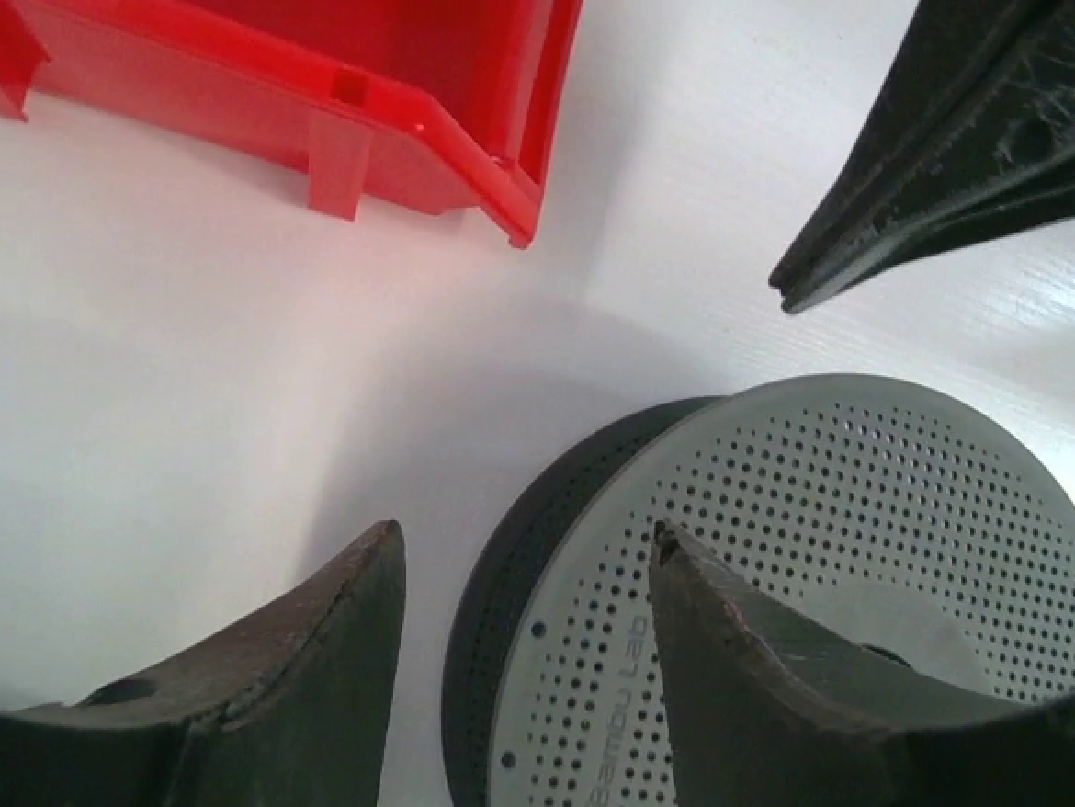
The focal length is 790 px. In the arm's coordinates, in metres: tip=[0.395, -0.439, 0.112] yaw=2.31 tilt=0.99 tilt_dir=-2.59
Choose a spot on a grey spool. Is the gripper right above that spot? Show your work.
Grey spool: at (853, 488)
Going straight down, the gripper lands at: (443, 527)
Gap right in the image ≈ 0.097 m
Gap up in the image ≈ 0.010 m
Image right, in the arm's axes = (cos(yaw), sin(yaw)) = (cos(2.31), sin(2.31)) = (-0.674, 0.739)
Image up, in the arm's axes = (-sin(yaw), cos(yaw)) = (-0.739, -0.674)
Move = gap right · image right + gap up · image up = 0.097 · (-0.674, 0.739) + 0.010 · (-0.739, -0.674) = (-0.073, 0.065) m
Goal = tip + move = (0.395, -0.439) + (-0.073, 0.065) = (0.322, -0.374) m
Distance to move = √((-0.073)² + 0.065²) = 0.098 m
Lined up (within 0.02 m)? 0.098 ≥ 0.02, so no
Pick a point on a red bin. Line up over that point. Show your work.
Red bin: at (383, 92)
Going straight down, the gripper lands at: (443, 527)
Gap right in the image ≈ -0.027 m
Gap up in the image ≈ 0.091 m
Image right, in the arm's axes = (cos(yaw), sin(yaw)) = (cos(2.31), sin(2.31)) = (-0.674, 0.739)
Image up, in the arm's axes = (-sin(yaw), cos(yaw)) = (-0.739, -0.674)
Move = gap right · image right + gap up · image up = -0.027 · (-0.674, 0.739) + 0.091 · (-0.739, -0.674) = (-0.049, -0.081) m
Goal = tip + move = (0.395, -0.439) + (-0.049, -0.081) = (0.346, -0.520) m
Distance to move = √((-0.049)² + (-0.081)²) = 0.095 m
Already lined up (within 0.02 m)? 0.095 ≥ 0.02, so no
